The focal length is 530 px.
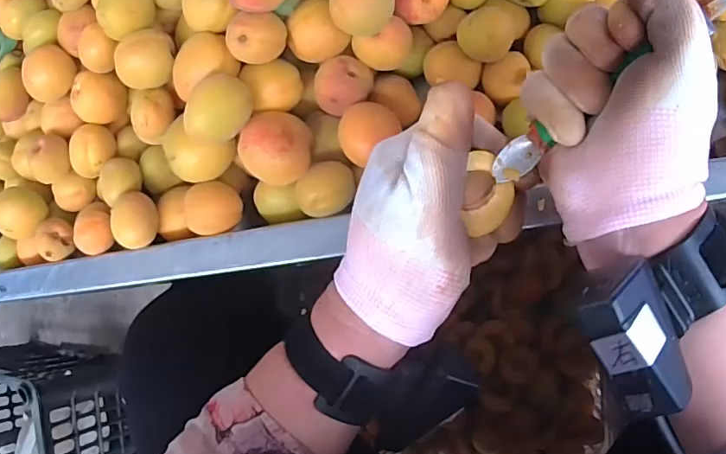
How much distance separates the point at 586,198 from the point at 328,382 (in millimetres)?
148

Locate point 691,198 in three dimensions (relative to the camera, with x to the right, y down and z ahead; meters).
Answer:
(0.135, -0.012, 0.190)

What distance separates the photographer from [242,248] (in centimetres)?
34.5

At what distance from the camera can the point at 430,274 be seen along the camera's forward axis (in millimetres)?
230

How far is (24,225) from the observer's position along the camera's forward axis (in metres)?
0.374

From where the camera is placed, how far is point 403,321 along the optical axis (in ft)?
0.787

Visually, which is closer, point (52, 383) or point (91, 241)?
point (91, 241)

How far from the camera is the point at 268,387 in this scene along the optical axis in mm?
261

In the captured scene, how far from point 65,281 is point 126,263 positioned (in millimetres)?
67

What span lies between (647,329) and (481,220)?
0.095 metres

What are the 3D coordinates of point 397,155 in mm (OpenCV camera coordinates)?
(15, -32, 241)

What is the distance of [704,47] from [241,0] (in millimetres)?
245

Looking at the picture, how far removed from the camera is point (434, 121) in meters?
0.228

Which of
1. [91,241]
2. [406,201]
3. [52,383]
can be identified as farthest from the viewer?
[52,383]

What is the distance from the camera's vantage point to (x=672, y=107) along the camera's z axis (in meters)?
0.179

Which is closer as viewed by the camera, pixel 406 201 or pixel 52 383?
pixel 406 201

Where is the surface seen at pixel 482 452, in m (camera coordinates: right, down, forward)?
(0.124, 0.238, 0.515)

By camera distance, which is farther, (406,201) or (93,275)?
(93,275)

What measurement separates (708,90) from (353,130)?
206 mm

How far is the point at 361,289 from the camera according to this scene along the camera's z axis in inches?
9.55

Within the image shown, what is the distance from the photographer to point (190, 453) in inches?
10.37

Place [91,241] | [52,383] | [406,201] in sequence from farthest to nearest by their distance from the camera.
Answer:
1. [52,383]
2. [91,241]
3. [406,201]

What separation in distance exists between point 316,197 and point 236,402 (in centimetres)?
13.1
